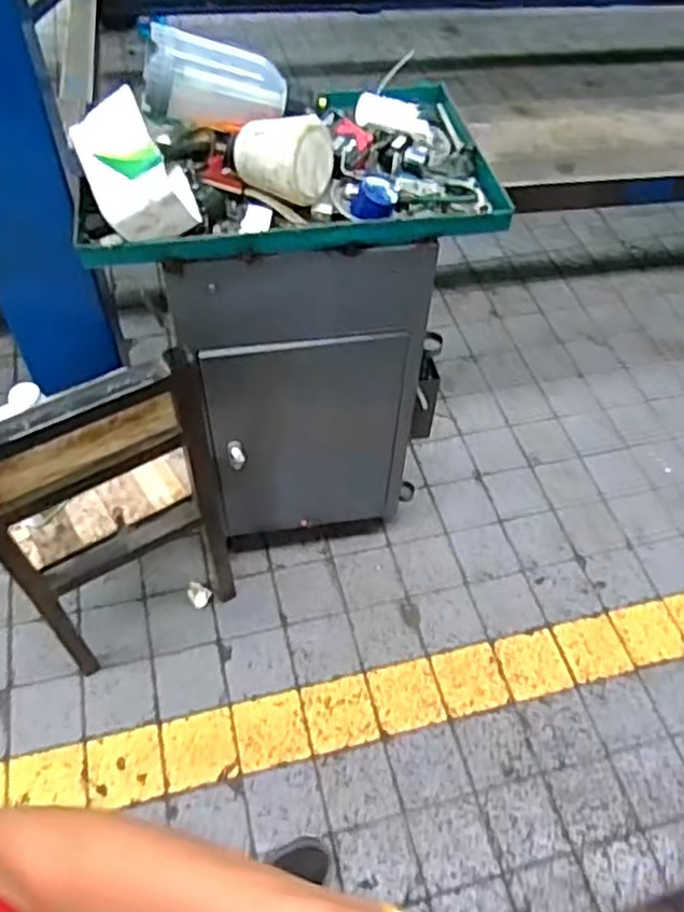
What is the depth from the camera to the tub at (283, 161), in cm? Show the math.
Edge pixels: (233, 160), (333, 160)
Actual span across the line of sight ≈ 16.0 cm
Apparent span = 333 - 233 = 100 px
Focal length ≈ 720 px
Distance from the camera = focal length * actual span / apparent span = 720 * 16.0 / 100 = 115.2 cm
